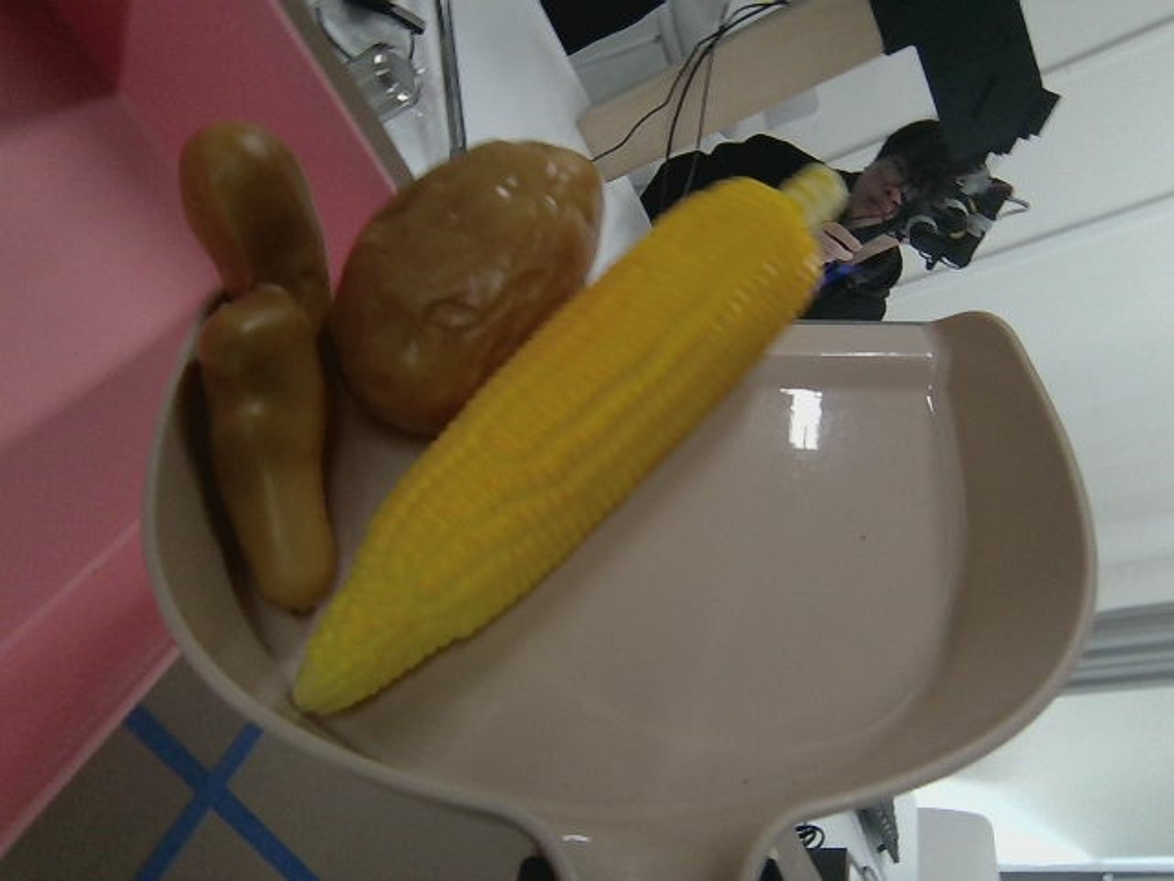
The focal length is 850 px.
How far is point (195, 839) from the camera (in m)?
0.351
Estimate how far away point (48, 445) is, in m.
0.303
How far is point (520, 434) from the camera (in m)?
0.162
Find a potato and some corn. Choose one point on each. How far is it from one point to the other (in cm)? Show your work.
Potato: at (479, 248), depth ≈ 17.6 cm
Corn: at (609, 386), depth ≈ 16.7 cm
Offset across the image ≈ 3.9 cm
Depth offset = 17.6 - 16.7 = 0.9 cm
Distance = √(offset across the image² + depth offset²) = √(3.9² + 0.9²) = 4.0 cm
